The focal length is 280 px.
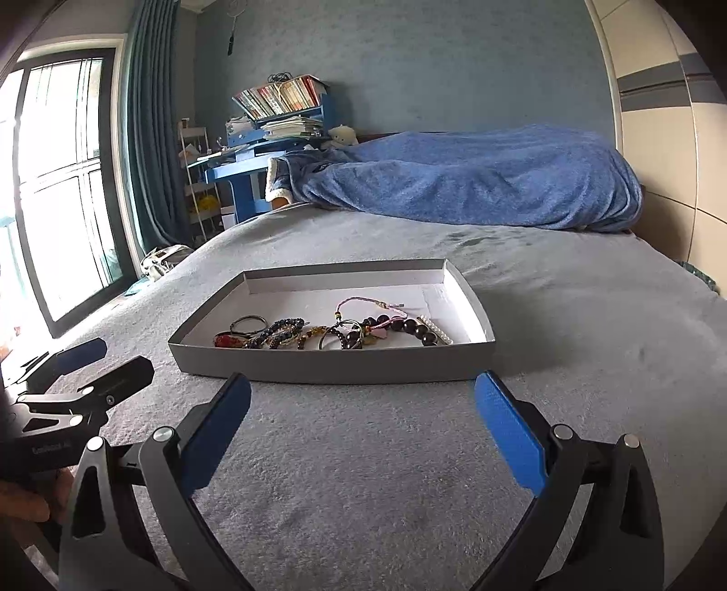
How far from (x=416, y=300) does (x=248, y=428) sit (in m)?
0.24

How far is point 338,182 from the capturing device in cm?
93.8

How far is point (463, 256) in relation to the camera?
1.532ft

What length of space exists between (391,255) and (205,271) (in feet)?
1.19

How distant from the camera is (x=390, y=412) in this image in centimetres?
18.8

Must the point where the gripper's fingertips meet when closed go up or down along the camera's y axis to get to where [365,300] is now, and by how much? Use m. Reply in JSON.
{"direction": "up", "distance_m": 0.034}

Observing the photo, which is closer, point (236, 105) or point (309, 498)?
point (309, 498)

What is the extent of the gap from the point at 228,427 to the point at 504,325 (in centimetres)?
27.5

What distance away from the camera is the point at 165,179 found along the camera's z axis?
1527mm

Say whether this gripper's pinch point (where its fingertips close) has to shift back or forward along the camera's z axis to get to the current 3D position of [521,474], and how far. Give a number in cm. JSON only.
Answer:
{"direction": "back", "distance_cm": 6.7}

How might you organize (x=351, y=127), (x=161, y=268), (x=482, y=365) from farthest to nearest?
(x=351, y=127) > (x=161, y=268) > (x=482, y=365)

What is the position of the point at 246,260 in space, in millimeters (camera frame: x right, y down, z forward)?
(-235, -79, 543)

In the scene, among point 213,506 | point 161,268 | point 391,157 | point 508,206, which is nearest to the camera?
point 213,506

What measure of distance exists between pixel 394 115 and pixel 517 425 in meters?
1.78

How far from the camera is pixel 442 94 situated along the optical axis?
1283 mm

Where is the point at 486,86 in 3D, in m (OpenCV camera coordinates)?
(0.752, -1.255, 1.174)

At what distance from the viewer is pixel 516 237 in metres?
0.58

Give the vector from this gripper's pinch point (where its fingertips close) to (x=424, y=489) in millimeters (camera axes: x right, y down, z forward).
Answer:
(36, 73, 1)

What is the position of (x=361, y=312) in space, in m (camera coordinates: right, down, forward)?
(0.001, 0.016, 0.322)

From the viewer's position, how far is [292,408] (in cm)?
19.7

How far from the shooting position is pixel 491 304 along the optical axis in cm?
31.6

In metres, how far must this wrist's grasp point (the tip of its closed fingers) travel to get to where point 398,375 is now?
0.09

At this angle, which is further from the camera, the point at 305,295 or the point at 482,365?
the point at 305,295

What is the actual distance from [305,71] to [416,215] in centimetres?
148.8

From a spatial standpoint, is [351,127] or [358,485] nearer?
[358,485]

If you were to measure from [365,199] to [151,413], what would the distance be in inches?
34.73

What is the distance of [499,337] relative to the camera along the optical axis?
25.4 centimetres
